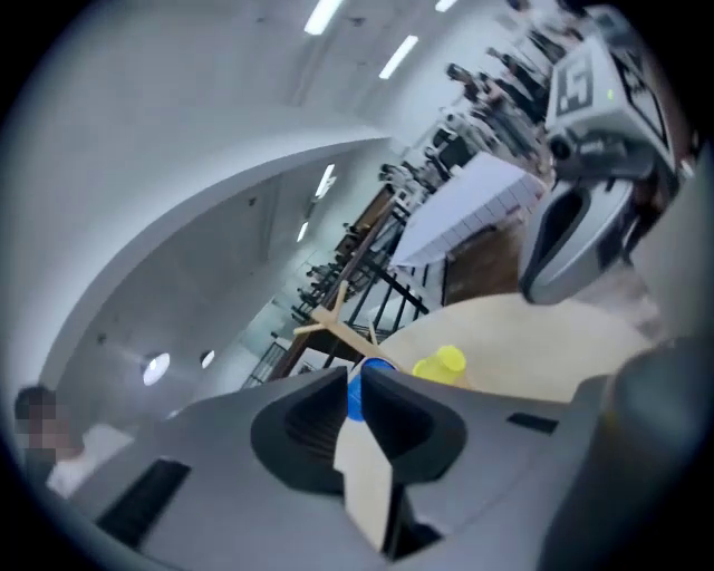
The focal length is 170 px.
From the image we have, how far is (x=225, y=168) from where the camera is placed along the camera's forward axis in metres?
0.966

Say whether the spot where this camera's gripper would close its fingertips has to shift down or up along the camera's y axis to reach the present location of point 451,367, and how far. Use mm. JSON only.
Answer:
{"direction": "down", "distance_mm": 68}

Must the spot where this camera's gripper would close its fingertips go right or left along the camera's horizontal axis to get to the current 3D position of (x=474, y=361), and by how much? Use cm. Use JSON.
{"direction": "right", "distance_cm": 25.4}

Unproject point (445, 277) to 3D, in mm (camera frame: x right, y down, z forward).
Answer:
(1094, -96, 1906)

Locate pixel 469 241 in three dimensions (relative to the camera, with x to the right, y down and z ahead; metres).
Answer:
(1.556, -0.601, 2.022)

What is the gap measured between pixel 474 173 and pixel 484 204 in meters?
0.603

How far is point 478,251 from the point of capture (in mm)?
1790

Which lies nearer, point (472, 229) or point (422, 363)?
point (422, 363)

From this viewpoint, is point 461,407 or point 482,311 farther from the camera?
point 482,311

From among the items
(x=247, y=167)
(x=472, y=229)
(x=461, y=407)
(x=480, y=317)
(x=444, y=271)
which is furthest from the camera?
(x=444, y=271)

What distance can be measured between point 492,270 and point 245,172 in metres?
2.438

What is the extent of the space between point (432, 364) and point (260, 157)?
73.36 inches

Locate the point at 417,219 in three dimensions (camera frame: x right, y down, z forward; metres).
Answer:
(0.587, -0.626, 1.482)

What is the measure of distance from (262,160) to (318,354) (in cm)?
386.1

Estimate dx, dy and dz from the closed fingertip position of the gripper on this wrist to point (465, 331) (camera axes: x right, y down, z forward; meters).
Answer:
(0.276, 0.068, 0.272)

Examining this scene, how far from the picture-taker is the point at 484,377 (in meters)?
0.265

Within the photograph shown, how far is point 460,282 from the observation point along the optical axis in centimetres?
174.9

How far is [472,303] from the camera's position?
1.375 ft

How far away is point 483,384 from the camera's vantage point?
0.258m

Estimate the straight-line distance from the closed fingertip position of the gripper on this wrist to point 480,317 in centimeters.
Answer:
40.6

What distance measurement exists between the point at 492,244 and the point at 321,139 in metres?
2.569

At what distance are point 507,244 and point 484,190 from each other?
122.2cm

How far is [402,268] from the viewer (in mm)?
1143

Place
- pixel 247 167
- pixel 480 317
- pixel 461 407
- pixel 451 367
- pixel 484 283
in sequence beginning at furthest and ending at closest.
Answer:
pixel 484 283
pixel 247 167
pixel 480 317
pixel 451 367
pixel 461 407

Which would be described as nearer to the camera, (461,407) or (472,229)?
(461,407)

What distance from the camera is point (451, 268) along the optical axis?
2054 mm

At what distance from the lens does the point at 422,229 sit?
1.175 meters
